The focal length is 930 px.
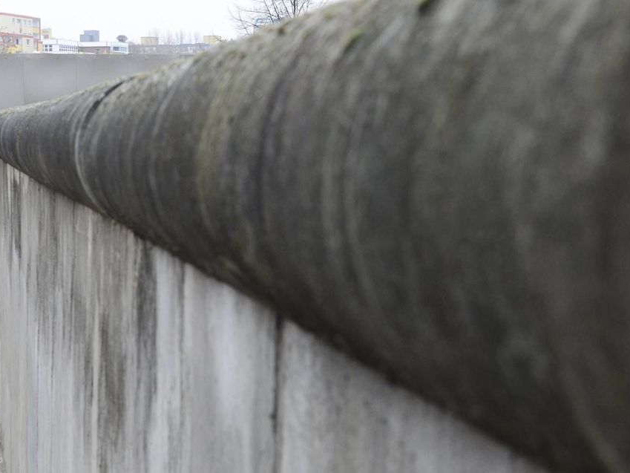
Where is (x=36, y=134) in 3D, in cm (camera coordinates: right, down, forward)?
(-77, -28, 255)

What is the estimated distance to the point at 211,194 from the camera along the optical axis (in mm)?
912

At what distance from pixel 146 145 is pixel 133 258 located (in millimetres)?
531

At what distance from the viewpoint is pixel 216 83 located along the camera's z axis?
38.7 inches

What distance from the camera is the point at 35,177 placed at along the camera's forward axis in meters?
2.99

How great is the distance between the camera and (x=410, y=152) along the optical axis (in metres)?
0.49

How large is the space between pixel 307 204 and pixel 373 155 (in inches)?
4.7

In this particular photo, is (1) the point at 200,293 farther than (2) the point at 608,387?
Yes

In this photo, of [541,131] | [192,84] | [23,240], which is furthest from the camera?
[23,240]

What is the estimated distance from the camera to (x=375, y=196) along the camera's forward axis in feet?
1.77

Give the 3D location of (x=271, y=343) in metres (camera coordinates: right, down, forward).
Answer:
(-0.05, 0.12, 1.05)

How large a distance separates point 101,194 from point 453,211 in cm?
125

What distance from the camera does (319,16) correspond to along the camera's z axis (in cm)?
80

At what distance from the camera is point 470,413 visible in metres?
0.57

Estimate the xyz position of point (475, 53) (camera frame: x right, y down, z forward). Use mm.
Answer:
(78, -89, 453)

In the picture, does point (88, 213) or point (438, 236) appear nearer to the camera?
point (438, 236)

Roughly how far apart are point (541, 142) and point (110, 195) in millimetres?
1228

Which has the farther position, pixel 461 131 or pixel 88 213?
pixel 88 213

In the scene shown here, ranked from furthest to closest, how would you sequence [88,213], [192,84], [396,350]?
[88,213]
[192,84]
[396,350]

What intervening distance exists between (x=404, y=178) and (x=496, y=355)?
108mm

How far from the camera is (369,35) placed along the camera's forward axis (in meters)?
0.61

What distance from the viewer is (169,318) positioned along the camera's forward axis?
1460 millimetres

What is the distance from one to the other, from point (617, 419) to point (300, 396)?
590mm
